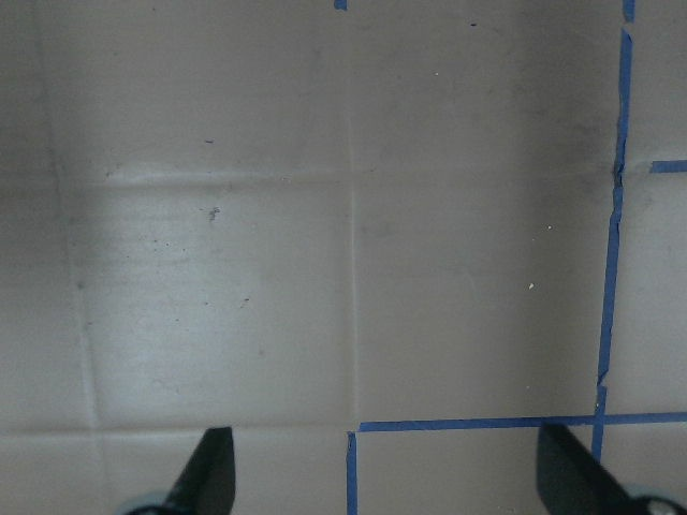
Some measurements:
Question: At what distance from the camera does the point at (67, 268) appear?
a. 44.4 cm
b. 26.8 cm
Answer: a. 44.4 cm

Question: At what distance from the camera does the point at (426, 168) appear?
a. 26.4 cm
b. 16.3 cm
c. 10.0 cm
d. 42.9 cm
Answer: d. 42.9 cm

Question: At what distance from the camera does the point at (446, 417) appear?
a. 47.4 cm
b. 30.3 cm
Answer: a. 47.4 cm

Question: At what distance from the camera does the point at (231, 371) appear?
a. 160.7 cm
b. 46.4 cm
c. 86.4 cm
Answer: b. 46.4 cm

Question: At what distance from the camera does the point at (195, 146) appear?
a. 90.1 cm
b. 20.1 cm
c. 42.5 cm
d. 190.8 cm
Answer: c. 42.5 cm

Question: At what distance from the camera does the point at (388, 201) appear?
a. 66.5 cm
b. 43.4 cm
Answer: b. 43.4 cm

